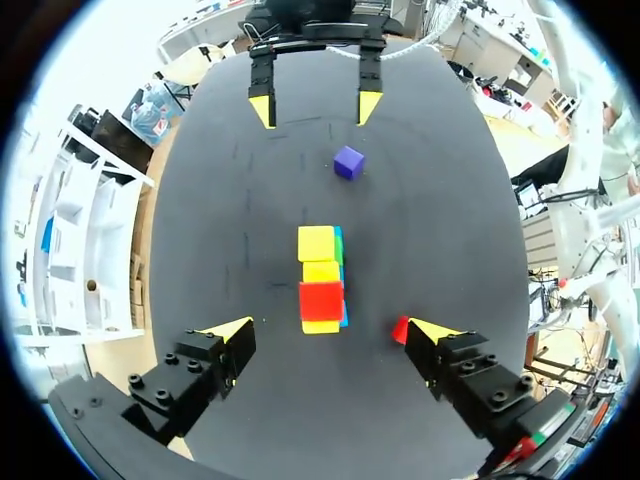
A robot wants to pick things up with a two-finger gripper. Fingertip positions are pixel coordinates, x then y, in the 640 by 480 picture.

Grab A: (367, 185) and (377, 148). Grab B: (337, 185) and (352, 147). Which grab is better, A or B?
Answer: B

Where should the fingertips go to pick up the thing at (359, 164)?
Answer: [[332, 157], [364, 176]]

